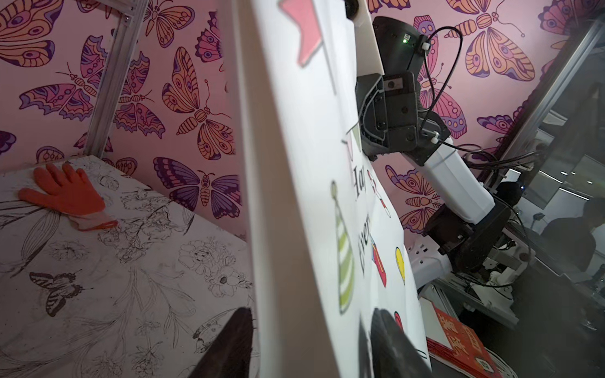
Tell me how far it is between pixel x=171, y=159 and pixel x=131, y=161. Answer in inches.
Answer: 5.1 inches.
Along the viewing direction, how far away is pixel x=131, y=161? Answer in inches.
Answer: 32.2 inches.
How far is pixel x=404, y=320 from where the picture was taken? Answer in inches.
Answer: 7.3 inches.
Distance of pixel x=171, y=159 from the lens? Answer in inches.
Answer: 31.3 inches.
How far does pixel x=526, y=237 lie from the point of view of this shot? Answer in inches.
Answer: 23.6 inches.
